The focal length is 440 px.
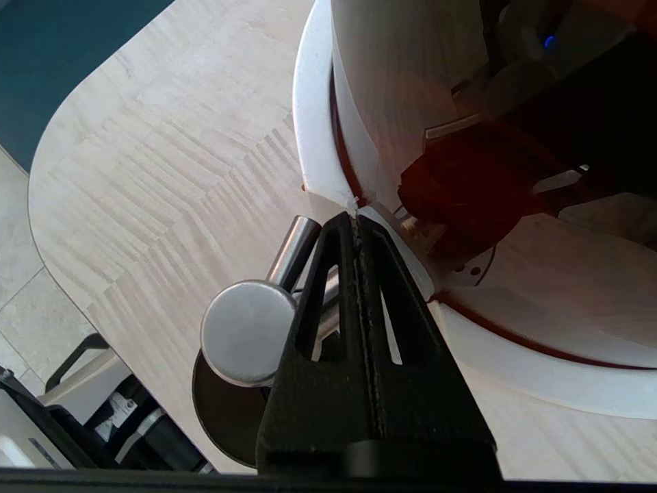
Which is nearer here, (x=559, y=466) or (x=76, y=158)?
(x=559, y=466)

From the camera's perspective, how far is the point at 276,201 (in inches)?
15.63

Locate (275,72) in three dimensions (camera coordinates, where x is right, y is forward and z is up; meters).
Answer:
(-0.053, 0.435, 0.173)

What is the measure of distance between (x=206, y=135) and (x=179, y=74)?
77 mm

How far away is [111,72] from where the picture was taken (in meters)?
0.45

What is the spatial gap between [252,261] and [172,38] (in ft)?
0.85

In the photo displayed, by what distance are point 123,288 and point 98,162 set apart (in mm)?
130

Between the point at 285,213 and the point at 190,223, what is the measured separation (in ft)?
0.29

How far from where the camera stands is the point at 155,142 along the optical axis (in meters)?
0.42

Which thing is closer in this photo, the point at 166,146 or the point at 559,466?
the point at 559,466

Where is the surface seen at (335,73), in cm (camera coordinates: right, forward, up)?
(0.2, 14.8, 5.8)

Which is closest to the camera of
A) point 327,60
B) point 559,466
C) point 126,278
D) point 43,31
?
point 327,60

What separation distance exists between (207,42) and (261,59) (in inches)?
2.45

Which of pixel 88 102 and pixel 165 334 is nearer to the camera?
pixel 165 334

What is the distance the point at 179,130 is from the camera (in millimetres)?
424

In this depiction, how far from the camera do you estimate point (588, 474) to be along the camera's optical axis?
32.5cm

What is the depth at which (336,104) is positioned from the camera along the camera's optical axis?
0.483 feet

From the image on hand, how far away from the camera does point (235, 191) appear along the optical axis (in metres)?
0.40

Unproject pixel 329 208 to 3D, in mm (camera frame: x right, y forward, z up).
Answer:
(0, 135, 12)

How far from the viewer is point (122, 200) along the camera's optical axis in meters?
0.41

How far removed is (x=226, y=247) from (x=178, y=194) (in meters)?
0.07

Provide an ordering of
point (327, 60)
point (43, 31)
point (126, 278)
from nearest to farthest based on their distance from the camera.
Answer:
point (327, 60) < point (126, 278) < point (43, 31)

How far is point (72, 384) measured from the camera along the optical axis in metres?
0.88
